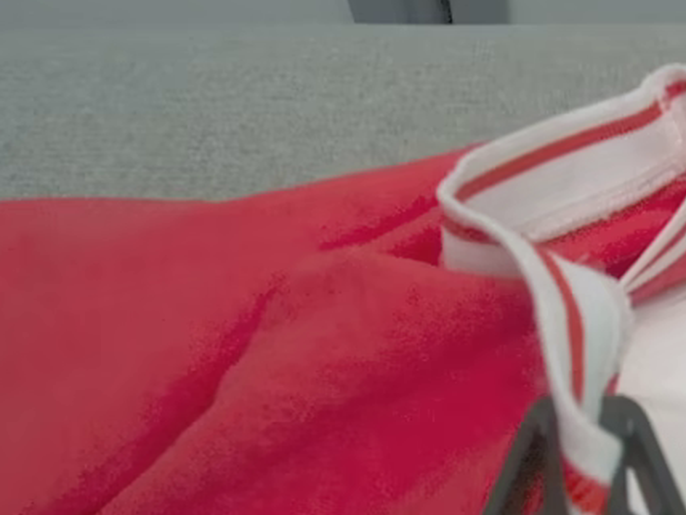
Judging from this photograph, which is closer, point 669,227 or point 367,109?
point 669,227

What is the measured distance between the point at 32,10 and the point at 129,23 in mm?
67

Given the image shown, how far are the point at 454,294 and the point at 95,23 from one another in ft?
1.89

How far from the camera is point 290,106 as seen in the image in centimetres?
26.8

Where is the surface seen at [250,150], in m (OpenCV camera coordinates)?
(-0.025, -0.031, 0.254)

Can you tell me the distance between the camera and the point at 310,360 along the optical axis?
0.15 metres

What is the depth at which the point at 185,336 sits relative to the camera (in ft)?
0.53

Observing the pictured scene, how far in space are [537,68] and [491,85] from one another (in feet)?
0.06

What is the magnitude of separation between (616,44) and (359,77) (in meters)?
0.09

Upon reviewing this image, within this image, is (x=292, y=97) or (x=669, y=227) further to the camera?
(x=292, y=97)

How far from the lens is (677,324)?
0.550 feet

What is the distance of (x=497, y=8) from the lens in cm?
56.9

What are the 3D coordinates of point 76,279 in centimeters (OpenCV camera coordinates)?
(-5.1, 0.5, 18.0)

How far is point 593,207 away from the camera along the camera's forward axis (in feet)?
0.53

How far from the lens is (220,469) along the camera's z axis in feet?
0.49

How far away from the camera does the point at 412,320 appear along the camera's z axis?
0.15 m

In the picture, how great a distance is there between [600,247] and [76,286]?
10.5 centimetres

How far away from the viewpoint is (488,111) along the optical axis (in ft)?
0.81

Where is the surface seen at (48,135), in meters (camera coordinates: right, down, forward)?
(-0.084, -0.035, 0.279)

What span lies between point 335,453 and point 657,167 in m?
0.09
